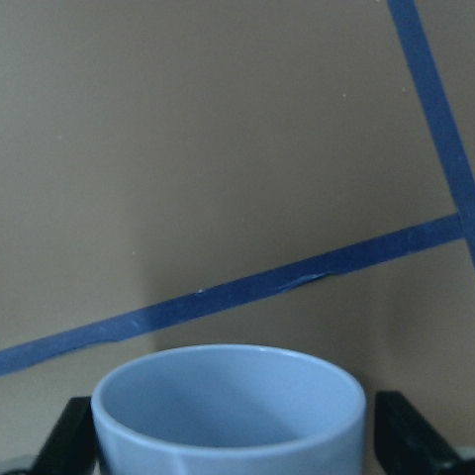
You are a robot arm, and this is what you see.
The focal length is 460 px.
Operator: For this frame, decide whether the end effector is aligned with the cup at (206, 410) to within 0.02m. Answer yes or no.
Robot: Yes
